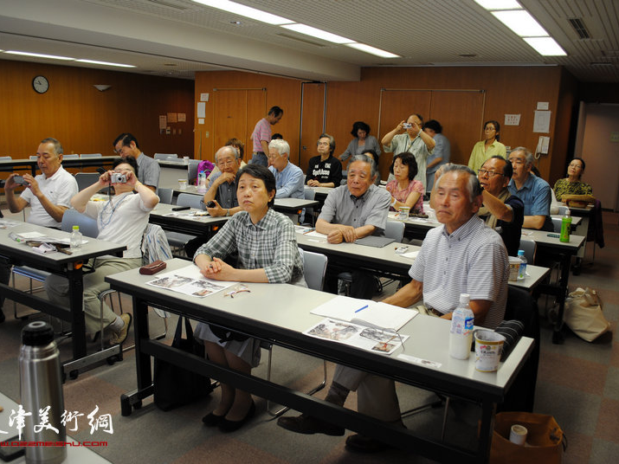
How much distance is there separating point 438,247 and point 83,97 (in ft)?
40.7

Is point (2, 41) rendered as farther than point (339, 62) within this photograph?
No

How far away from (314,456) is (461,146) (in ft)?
24.7

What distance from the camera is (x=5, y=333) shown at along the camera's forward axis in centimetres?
391

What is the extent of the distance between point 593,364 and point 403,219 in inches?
77.1

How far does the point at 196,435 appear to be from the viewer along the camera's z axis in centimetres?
269

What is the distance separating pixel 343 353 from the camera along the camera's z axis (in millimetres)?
2017

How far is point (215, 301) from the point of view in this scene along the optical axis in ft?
8.02

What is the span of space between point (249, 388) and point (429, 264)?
1.11 m

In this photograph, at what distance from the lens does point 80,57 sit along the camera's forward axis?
30.8ft

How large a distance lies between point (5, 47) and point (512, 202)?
8344mm

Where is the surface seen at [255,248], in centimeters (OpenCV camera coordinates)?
(-31, 9, 299)

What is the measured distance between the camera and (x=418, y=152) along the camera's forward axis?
7991mm

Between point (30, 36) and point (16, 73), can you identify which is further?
point (16, 73)

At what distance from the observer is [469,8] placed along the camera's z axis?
469 centimetres

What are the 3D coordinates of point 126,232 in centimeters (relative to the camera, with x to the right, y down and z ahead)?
(-137, 0, 386)

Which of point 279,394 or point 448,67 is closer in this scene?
point 279,394

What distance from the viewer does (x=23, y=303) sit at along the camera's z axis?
3.53 m

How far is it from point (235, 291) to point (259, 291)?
124mm

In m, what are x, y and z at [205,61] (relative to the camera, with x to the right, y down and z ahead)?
(-1.55, -2.55, 7.65)

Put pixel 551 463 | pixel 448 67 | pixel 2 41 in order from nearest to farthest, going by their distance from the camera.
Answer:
pixel 551 463, pixel 2 41, pixel 448 67

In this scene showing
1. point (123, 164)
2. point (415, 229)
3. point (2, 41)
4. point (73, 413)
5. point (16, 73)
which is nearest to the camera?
point (73, 413)

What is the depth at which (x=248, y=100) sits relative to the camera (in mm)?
11595
